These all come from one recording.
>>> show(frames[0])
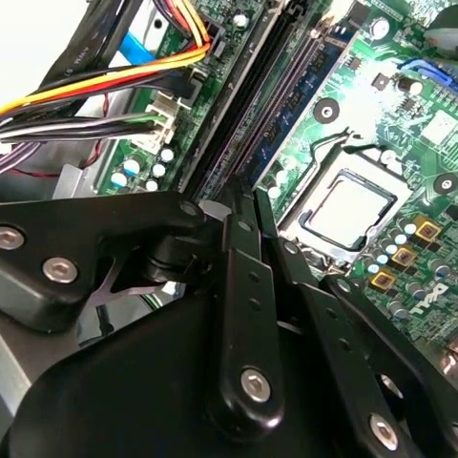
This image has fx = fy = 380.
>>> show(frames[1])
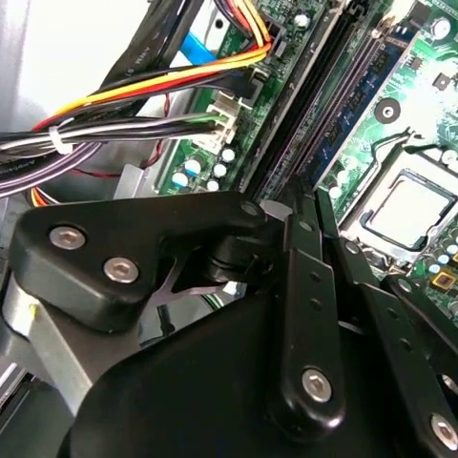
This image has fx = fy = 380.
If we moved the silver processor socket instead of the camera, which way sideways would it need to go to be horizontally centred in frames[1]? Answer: Left
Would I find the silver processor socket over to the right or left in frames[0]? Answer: Right
